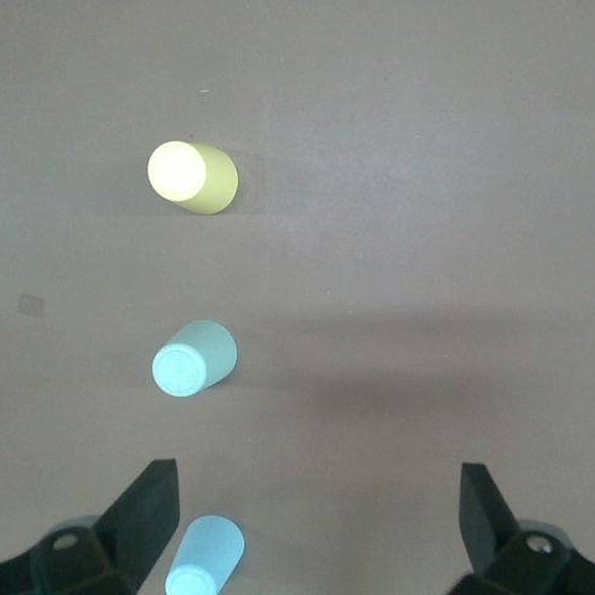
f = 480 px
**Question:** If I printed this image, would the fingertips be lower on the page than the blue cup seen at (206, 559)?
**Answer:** No.

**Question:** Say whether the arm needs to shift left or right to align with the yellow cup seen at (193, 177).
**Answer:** I'm going with left.

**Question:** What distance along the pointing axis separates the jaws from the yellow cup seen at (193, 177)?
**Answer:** The yellow cup seen at (193, 177): 29.9 centimetres.

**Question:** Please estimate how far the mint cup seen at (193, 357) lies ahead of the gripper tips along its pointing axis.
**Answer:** Around 31.5 centimetres forward.

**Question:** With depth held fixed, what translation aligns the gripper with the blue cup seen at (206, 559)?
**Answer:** You'd go 14.5 centimetres left and 25.4 centimetres down.

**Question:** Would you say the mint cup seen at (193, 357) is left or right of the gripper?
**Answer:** left

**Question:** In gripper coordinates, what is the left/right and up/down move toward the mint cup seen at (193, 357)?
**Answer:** Move 14.9 centimetres left and 3.5 centimetres down.

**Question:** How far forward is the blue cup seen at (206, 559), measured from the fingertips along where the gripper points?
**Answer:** Looks like 31.4 centimetres.

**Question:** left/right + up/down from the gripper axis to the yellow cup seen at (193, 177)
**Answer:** Move 13.7 centimetres left and 13.9 centimetres up.

